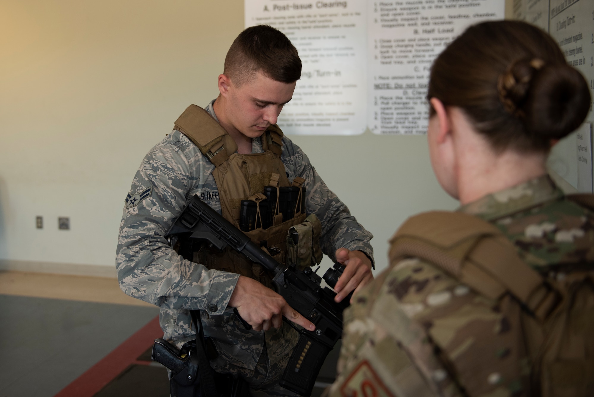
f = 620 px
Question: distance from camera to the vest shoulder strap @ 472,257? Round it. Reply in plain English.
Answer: The camera is 84 centimeters from the vest shoulder strap @ 472,257.

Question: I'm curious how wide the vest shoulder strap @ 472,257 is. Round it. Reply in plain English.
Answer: That'd be about 9 centimeters.

